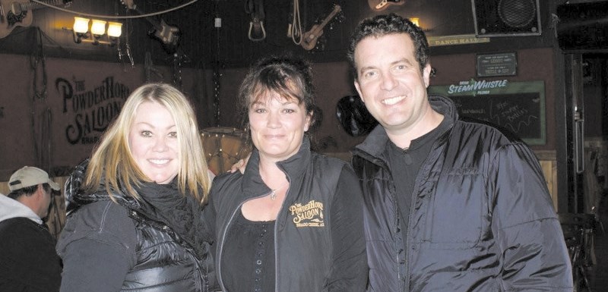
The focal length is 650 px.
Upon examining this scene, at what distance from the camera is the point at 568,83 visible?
25.8ft

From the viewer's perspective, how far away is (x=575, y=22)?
19.3ft

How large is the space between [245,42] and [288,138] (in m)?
8.37

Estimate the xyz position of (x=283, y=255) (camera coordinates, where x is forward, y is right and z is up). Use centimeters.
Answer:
(231, -7, -39)

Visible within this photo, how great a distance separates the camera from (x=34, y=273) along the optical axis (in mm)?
3496

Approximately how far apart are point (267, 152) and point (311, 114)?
260 millimetres

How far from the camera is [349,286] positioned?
7.50 ft

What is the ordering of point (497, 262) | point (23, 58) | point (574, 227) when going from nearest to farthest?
point (497, 262), point (574, 227), point (23, 58)

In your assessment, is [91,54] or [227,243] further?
[91,54]

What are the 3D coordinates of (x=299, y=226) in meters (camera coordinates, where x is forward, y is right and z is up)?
(2.35, -0.02, -0.29)

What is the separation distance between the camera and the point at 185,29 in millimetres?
10320

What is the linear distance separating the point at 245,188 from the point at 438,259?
2.73 feet

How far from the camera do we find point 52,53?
25.9ft

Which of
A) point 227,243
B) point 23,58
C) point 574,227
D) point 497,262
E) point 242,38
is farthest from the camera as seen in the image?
point 242,38

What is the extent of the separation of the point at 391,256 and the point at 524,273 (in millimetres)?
427

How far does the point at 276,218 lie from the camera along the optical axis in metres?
2.38

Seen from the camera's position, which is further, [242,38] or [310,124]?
[242,38]

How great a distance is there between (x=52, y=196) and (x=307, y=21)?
464cm

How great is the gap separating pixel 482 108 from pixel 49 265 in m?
6.43

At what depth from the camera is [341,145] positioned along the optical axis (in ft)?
32.0

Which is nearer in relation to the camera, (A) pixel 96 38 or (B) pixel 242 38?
(A) pixel 96 38

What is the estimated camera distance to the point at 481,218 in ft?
6.72

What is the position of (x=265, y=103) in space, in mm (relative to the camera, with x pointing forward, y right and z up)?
(2523, -149, 165)
